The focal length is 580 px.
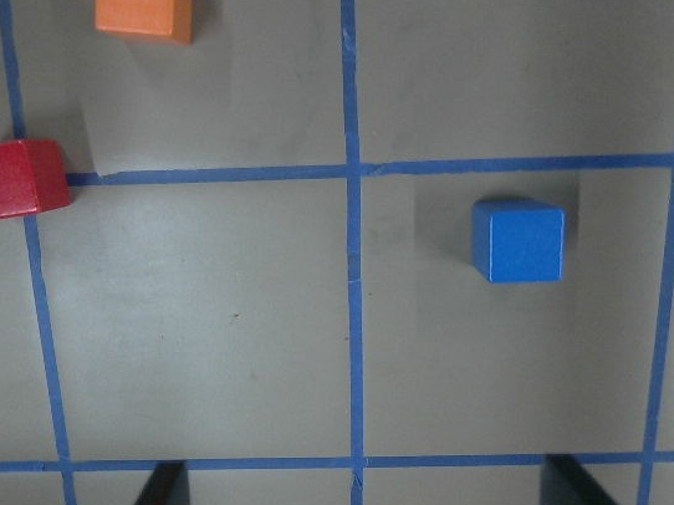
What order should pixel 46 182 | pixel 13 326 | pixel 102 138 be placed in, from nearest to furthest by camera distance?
1. pixel 46 182
2. pixel 102 138
3. pixel 13 326

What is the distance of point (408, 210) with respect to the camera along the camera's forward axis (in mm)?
434

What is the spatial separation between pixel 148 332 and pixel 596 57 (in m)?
0.389

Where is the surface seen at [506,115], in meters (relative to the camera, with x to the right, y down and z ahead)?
(0.122, -0.099, 0.420)

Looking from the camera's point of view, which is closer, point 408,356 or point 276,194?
point 276,194

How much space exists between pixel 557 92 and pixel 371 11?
144 mm

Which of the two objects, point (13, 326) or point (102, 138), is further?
point (13, 326)

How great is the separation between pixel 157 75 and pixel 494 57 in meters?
0.239

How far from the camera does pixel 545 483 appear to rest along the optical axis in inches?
5.62

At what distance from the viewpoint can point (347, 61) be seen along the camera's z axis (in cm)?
41.2

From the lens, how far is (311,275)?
0.444 meters

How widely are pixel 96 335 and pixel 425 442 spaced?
0.280 meters

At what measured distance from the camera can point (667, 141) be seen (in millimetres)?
425

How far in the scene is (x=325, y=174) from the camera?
0.428 metres

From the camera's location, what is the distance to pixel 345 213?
434mm

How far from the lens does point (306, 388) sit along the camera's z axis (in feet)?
1.520

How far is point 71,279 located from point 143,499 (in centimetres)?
36.2

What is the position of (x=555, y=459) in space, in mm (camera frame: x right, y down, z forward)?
(53, 50, 140)

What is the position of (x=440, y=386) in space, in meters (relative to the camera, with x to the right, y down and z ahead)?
(0.083, 0.107, 0.464)

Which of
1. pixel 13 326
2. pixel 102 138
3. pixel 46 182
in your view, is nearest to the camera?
pixel 46 182

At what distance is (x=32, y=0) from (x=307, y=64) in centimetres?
19.8

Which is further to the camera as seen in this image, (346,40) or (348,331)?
(348,331)

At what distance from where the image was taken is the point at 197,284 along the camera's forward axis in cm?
44.4
